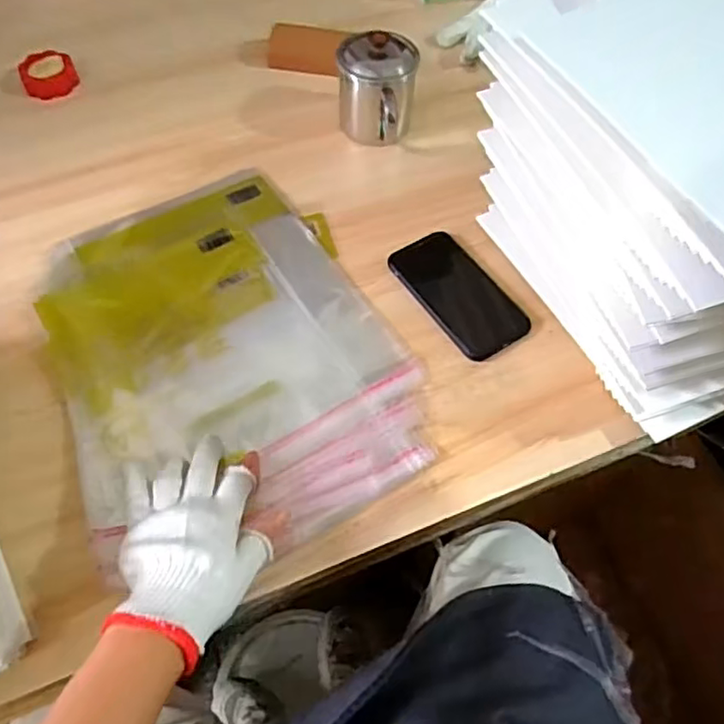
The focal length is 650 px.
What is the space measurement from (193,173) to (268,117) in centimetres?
12.0

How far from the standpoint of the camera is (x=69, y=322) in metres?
0.605

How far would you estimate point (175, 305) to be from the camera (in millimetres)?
623

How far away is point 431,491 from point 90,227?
17.54 inches

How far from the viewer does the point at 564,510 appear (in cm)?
127.2

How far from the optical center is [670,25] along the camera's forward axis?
52.4 centimetres

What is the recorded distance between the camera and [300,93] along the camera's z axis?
787 millimetres

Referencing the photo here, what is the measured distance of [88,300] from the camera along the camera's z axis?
618 mm

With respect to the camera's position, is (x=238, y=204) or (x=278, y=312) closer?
(x=278, y=312)

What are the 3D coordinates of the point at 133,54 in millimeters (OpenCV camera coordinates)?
(-287, -386, 811)

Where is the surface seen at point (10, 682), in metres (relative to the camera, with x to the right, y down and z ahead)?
(-0.251, 0.229, 0.461)

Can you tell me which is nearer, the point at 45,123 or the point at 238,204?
the point at 238,204

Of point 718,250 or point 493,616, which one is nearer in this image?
point 718,250

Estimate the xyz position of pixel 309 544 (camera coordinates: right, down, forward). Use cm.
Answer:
(-4.3, 14.7, 52.0)

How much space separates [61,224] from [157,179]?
115mm

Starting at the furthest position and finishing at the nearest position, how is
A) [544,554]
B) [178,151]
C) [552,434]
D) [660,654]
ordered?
[660,654], [178,151], [544,554], [552,434]

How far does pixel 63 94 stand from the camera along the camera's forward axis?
781 mm

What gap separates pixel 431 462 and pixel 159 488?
0.727ft

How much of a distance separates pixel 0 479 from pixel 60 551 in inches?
3.32

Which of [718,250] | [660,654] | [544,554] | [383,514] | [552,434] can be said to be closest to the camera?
[718,250]

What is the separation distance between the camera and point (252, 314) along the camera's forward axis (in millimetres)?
620

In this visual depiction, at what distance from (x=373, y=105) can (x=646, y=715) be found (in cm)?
121.7

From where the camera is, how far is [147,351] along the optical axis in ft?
1.963
